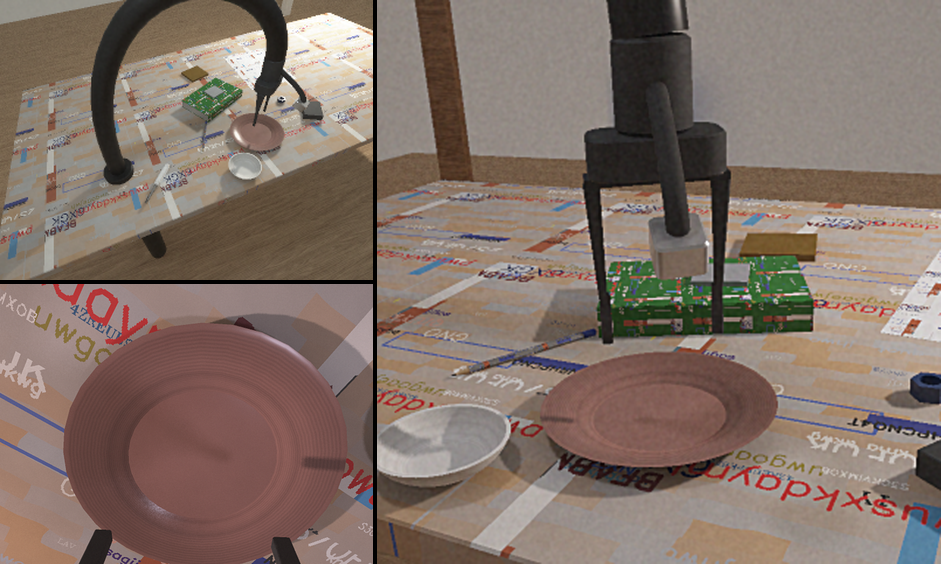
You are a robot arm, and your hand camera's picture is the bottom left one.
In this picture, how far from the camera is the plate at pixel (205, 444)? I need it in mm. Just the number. 168
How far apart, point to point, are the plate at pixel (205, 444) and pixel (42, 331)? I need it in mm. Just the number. 119
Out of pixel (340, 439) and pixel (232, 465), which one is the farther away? pixel (232, 465)
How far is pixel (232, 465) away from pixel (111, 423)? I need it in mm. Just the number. 85
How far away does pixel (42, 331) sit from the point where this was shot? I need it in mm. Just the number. 147
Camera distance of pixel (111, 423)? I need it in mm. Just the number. 157
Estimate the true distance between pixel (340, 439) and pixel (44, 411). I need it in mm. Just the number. 186
